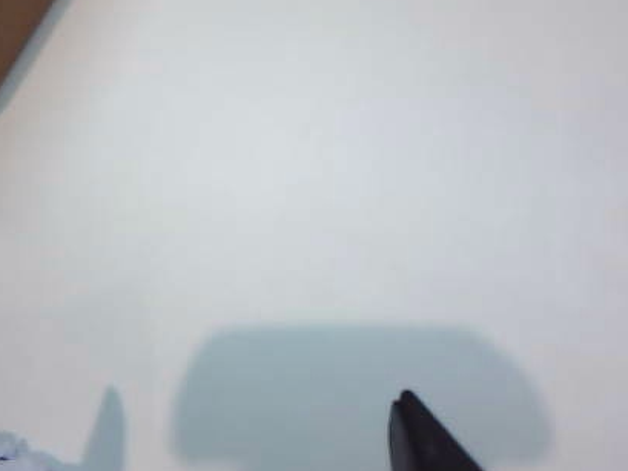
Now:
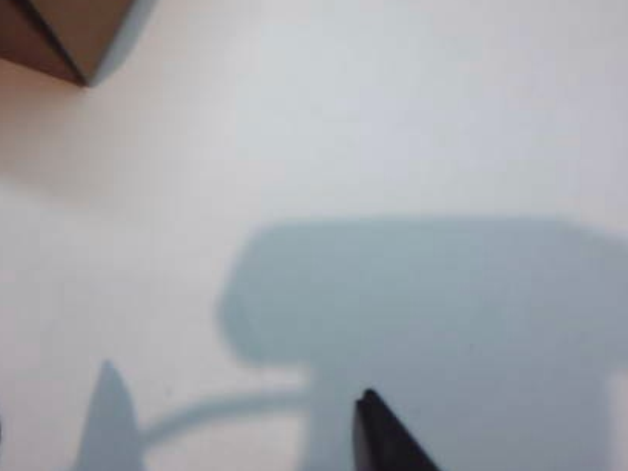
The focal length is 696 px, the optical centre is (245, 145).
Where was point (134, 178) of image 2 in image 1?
[8, 201]
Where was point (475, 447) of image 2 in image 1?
[262, 390]
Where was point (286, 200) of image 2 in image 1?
[130, 215]
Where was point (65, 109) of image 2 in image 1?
out of view
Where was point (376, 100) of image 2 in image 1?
[202, 140]
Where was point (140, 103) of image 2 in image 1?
[16, 143]
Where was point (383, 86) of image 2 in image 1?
[206, 130]
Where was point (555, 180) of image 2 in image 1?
[326, 196]
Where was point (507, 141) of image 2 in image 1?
[294, 170]
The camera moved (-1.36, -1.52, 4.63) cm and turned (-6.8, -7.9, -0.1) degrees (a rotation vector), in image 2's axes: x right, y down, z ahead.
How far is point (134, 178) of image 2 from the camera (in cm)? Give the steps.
In image 1: (8, 201)
Lens distortion: small
Without the rotation = (8, 201) rotated by (6.8, 7.9, 0.1) degrees = (111, 117)
Disparity in y = 117 - 178 = -61 px
Pixels from centre = 117 - 145 = -28 px
Depth = (focal length * move down - pixels from centre * move ahead) / disparity = (696 * (-1.52) - (-28) * 4.63) / (-61) = (-1057.92 - (-129.64)) / (-61) = -928.28 / (-61) = 15.2 cm
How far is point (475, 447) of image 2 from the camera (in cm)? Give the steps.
In image 1: (262, 390)
Lens distortion: small
Without the rotation = (262, 390) rotated by (6.8, 7.9, 0.1) degrees = (356, 303)
Disparity in y = 303 - 447 = -144 px
Pixels from centre = 303 - 145 = 158 px
Depth = (focal length * move down - pixels from centre * move ahead) / disparity = (696 * (-1.52) - 158 * 4.63) / (-144) = (-1057.92 - 731.54) / (-144) = -1789.46 / (-144) = 12.4 cm
